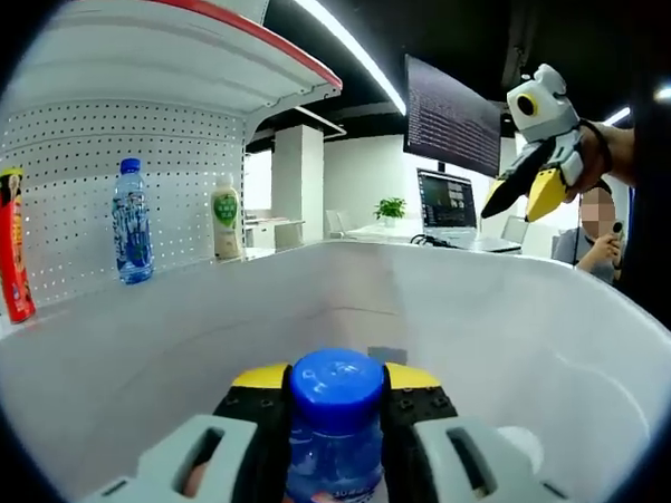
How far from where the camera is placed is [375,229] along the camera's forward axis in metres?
2.508

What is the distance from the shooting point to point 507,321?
0.631 feet

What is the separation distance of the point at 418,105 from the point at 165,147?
70.5 centimetres

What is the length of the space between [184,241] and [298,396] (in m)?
0.495

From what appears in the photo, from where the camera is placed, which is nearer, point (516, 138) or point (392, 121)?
point (516, 138)

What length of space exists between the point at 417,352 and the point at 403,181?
15.135 ft

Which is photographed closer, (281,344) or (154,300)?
(154,300)

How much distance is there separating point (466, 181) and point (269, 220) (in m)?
2.961

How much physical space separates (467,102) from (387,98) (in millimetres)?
3387

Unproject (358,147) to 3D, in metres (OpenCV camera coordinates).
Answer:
(0.515, -2.284, 4.811)

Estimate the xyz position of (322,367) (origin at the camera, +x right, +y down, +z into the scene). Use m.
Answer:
(-0.006, 0.048, 0.090)

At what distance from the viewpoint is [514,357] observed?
18.5cm

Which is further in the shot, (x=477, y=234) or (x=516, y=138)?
(x=516, y=138)

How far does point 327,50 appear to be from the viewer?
2190 mm

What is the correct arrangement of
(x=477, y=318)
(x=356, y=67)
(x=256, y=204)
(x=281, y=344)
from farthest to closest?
(x=256, y=204) > (x=356, y=67) > (x=477, y=318) > (x=281, y=344)

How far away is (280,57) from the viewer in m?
0.285

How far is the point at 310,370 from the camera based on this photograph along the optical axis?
3.46 inches

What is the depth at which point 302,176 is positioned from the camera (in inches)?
164.80

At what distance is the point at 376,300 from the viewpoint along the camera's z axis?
25.8 centimetres

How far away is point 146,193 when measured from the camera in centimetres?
35.0

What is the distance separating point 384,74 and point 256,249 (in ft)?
8.513

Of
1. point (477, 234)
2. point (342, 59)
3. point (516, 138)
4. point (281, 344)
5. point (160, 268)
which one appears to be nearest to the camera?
point (281, 344)

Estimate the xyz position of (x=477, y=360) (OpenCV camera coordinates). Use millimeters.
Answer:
(161, 124, 211)
